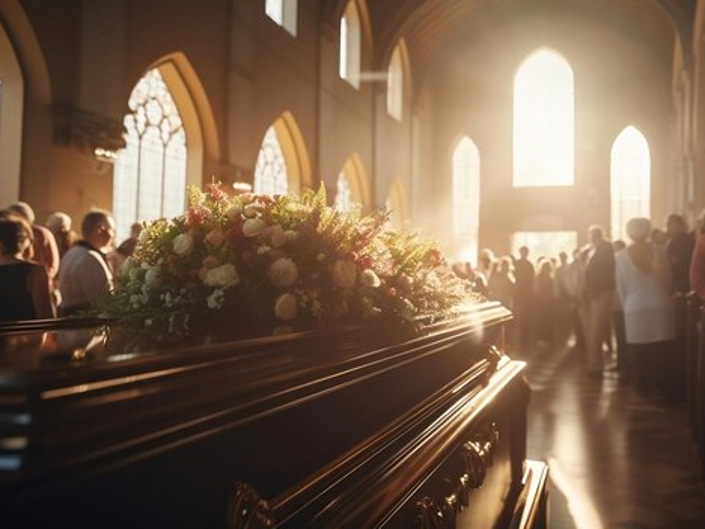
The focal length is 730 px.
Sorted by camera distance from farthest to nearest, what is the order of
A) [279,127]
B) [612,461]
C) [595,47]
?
[595,47] → [279,127] → [612,461]

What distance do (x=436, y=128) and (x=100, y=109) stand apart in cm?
1434

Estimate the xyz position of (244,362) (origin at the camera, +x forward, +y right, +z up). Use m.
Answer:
(0.97, -0.14, -0.13)

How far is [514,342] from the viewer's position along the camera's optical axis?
11.0 meters

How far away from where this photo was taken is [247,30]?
1046cm

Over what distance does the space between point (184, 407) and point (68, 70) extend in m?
7.24

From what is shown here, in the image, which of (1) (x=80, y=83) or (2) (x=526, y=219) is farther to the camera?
(2) (x=526, y=219)

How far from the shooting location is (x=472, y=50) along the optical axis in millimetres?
20219

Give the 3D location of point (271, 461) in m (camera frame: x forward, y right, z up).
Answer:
(1.02, -0.11, -0.27)

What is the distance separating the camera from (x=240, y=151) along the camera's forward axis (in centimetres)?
1030

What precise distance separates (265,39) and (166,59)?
2.65 meters

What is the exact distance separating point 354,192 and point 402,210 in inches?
113

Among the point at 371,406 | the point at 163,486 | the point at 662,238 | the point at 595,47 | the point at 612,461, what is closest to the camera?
the point at 163,486

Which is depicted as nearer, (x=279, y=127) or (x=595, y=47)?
(x=279, y=127)

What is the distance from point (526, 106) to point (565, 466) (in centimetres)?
1756

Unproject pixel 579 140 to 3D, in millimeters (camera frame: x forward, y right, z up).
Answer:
(19754, 6165, 3359)

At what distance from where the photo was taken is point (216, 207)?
1821mm

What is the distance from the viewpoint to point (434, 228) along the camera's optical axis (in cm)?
2052

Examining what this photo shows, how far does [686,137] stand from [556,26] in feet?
21.0

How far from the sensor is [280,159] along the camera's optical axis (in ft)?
41.3

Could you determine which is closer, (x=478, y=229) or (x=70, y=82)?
(x=70, y=82)

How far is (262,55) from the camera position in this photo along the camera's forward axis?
11097mm

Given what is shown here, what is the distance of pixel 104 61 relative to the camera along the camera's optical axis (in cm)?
757
